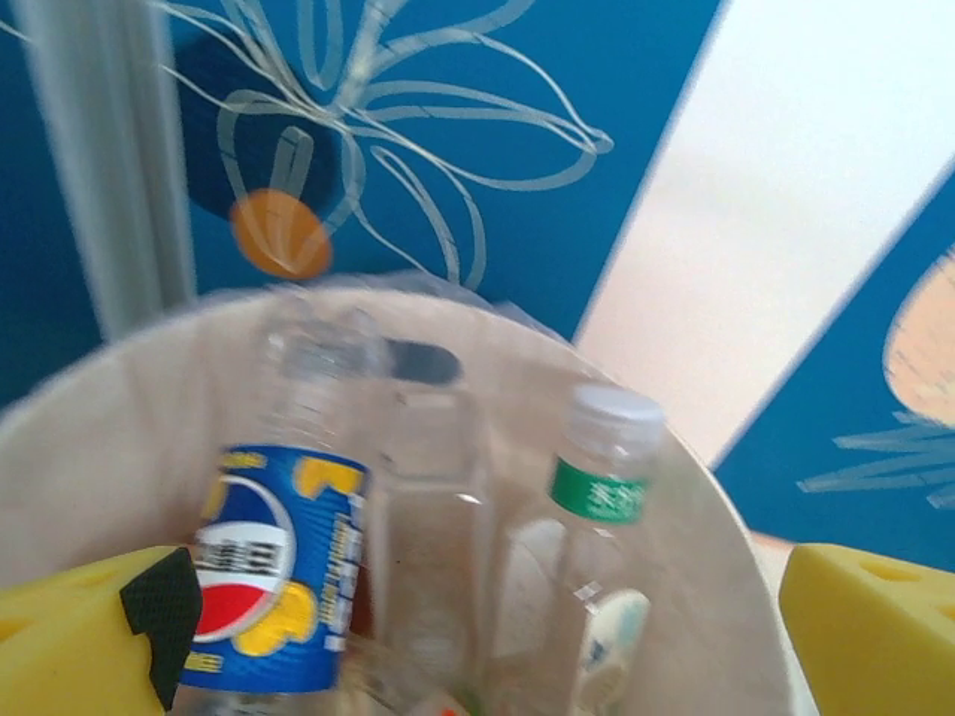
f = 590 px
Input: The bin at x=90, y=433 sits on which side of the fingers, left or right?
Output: Left.
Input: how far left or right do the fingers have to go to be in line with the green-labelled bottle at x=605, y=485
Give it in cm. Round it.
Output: Right 5 centimeters.
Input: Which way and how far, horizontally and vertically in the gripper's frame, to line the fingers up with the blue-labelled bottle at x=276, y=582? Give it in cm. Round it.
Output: Left 7 centimeters and down 8 centimeters.
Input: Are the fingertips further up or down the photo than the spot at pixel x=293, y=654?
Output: Up.
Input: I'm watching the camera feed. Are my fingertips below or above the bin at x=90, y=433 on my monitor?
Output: Below.
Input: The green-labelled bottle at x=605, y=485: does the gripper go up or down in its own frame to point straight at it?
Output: Down.
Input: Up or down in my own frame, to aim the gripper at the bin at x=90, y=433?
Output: Down.
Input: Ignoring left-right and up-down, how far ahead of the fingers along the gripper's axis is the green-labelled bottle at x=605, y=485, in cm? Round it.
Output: 12 centimeters.
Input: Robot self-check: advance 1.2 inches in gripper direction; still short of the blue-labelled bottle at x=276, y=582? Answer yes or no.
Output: Yes.
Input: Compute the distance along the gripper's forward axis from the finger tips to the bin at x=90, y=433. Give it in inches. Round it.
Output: 4 inches.
